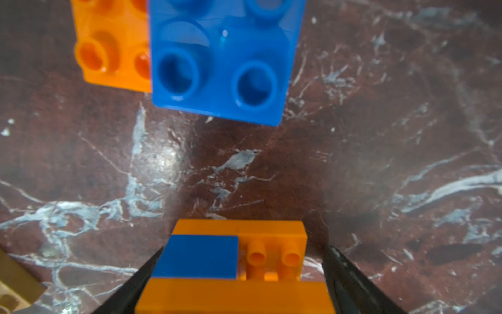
To aim the arm at the blue square brick at (222, 62), jog it 0.01 m left and 0.09 m up.
Laterally, the orange square brick at (114, 46) lies away from the gripper tips by 0.04 m left.
Viewed through the wrist-mounted camera, the orange square brick at (114, 46) is displaced vertically from the gripper's boresight by 0.09 m up.
